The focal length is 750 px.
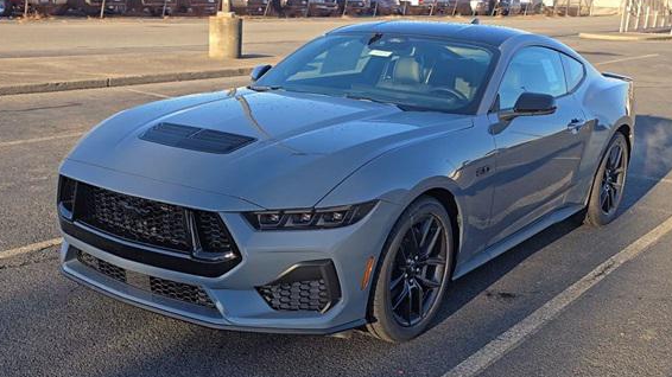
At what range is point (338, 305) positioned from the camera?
10.5 feet

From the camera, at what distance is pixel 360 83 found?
4.64 meters

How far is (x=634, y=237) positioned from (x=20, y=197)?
4657mm

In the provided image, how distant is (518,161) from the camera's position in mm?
4312

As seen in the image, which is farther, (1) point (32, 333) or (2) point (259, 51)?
(2) point (259, 51)

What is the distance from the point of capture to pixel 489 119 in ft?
13.8

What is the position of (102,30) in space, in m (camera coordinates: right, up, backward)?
(-7.25, 4.93, -23.46)

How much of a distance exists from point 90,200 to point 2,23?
23.6m

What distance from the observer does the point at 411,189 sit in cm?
341

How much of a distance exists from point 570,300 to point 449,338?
97cm

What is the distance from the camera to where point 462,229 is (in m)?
3.88

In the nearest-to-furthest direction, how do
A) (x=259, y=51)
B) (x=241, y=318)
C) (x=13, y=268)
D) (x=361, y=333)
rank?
(x=241, y=318)
(x=361, y=333)
(x=13, y=268)
(x=259, y=51)

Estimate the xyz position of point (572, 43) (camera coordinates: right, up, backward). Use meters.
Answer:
(8.67, 5.32, -27.25)

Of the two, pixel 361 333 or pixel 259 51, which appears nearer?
pixel 361 333

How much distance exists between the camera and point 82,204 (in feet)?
11.5

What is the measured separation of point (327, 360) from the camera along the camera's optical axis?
3447mm

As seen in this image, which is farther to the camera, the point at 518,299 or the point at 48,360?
the point at 518,299

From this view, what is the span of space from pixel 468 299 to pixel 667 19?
3726cm

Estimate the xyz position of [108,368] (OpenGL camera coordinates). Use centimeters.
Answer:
(-99, -79, -331)

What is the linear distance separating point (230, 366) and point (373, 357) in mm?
660

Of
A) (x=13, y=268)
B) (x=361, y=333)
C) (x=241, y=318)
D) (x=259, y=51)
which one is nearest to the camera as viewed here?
(x=241, y=318)

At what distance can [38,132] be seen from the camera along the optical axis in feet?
27.1

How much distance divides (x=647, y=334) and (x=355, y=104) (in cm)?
200
